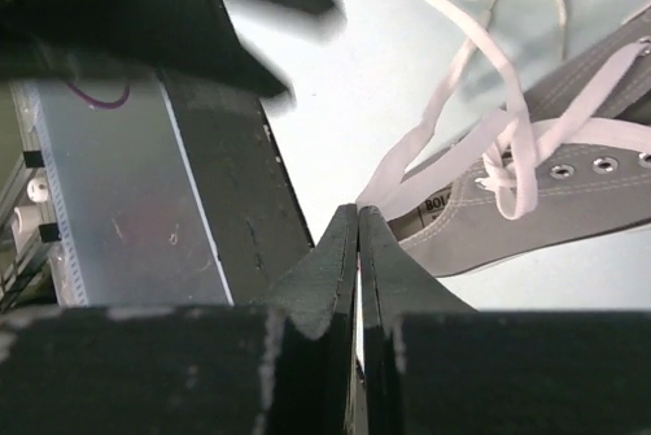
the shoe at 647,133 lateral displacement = 10.5 centimetres right
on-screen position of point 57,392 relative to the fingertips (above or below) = below
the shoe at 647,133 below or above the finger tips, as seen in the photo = above
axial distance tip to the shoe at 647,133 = 4.1 centimetres
